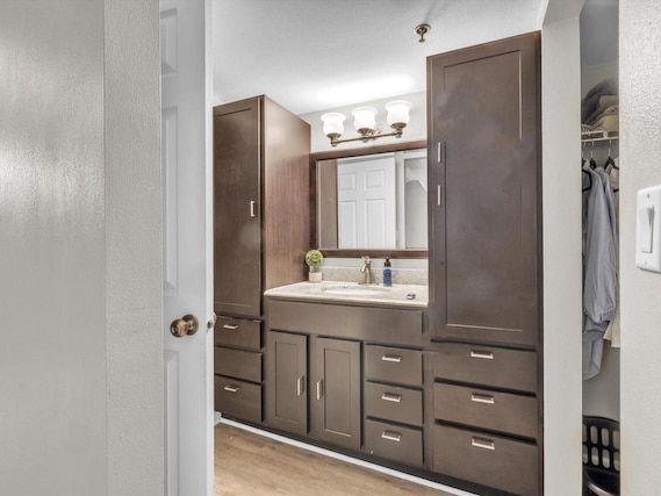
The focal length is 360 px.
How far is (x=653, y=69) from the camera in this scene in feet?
1.43

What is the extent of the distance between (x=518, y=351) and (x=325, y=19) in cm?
181

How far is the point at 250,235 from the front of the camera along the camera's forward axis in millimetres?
2319

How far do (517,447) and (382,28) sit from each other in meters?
2.11

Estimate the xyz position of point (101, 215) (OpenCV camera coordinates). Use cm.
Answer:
(-39, -6, 62)

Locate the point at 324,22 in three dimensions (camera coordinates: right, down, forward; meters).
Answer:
(-0.02, -1.10, 1.74)

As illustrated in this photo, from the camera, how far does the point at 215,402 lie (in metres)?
2.46

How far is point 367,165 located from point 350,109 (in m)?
0.48

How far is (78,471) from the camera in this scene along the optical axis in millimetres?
656

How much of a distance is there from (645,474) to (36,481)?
1067mm

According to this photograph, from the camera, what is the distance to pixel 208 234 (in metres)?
1.19

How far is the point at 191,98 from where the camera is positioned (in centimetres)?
118

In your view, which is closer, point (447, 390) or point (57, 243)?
point (57, 243)

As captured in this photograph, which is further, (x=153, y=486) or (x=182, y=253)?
(x=182, y=253)

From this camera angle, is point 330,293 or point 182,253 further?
point 330,293

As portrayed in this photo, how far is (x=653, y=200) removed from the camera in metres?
0.43

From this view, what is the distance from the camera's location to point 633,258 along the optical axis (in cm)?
51

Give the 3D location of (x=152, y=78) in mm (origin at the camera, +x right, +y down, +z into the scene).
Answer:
(-342, -328, 704)

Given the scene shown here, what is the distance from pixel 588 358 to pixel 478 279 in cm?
69

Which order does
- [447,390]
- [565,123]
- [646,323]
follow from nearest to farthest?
[646,323]
[565,123]
[447,390]

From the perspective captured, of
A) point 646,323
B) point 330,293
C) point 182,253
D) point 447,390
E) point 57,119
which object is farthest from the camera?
point 330,293

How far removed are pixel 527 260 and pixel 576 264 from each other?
190 mm

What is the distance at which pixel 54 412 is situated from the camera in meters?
0.69
